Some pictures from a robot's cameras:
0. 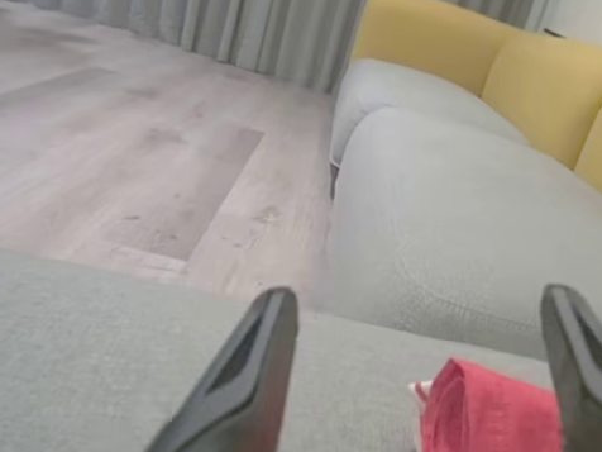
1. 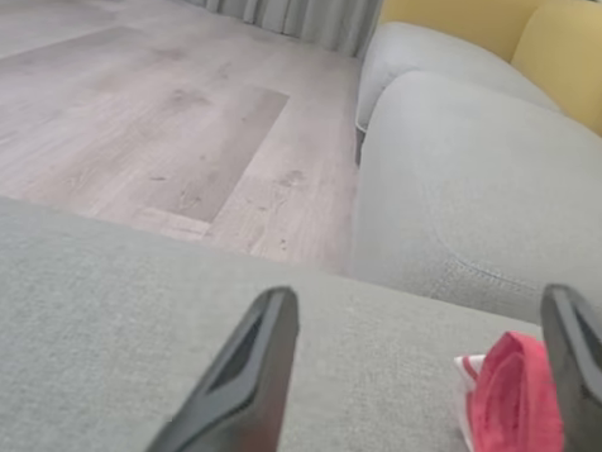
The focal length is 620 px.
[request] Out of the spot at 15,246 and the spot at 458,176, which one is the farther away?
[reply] the spot at 458,176
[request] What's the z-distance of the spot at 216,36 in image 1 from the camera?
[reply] 2.95 m
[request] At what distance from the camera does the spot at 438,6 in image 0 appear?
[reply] 2.70 m
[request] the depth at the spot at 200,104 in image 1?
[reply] 1.93 m
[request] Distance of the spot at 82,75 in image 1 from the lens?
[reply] 1.90 m
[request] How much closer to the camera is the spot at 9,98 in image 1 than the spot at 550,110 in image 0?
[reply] 0.25 m
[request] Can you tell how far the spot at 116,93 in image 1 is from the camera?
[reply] 1.83 m
